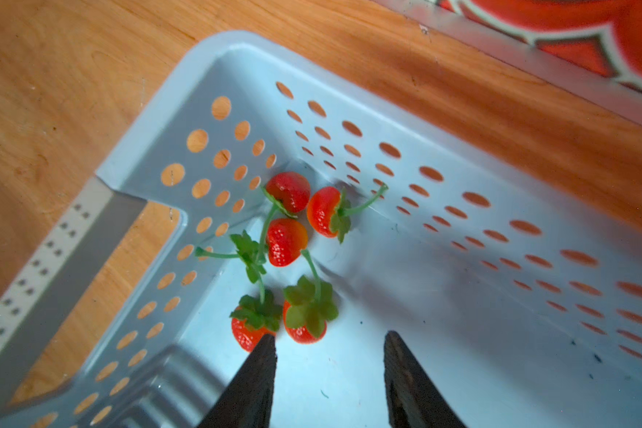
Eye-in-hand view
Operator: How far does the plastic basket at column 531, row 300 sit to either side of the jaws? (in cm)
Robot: 9.6 cm to the right
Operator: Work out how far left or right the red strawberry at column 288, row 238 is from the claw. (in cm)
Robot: 2.4 cm to the left
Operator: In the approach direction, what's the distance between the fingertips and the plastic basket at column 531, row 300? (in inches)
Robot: 1.0 in
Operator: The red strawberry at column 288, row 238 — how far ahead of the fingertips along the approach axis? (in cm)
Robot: 5.0 cm
